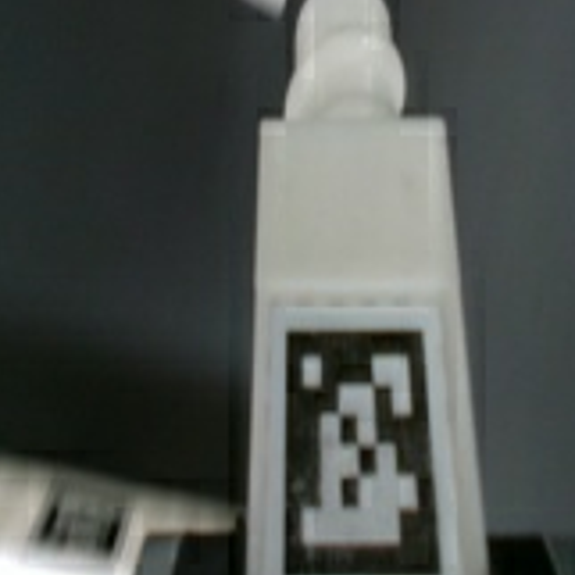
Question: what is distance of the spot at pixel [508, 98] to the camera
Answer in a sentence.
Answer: The camera is separated from the spot at pixel [508, 98] by 177 mm.

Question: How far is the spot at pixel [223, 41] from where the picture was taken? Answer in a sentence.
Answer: Looking through the camera, the spot at pixel [223, 41] is about 169 mm away.

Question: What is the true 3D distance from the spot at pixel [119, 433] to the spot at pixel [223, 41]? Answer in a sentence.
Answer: In the real scene, the spot at pixel [119, 433] and the spot at pixel [223, 41] are separated by 76 mm, point to point.

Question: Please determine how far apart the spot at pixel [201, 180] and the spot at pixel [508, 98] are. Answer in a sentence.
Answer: The real-world distance between the spot at pixel [201, 180] and the spot at pixel [508, 98] is approximately 98 mm.

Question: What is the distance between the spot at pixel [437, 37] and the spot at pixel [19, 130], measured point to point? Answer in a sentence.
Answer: The Euclidean distance from the spot at pixel [437, 37] to the spot at pixel [19, 130] measures 125 mm.

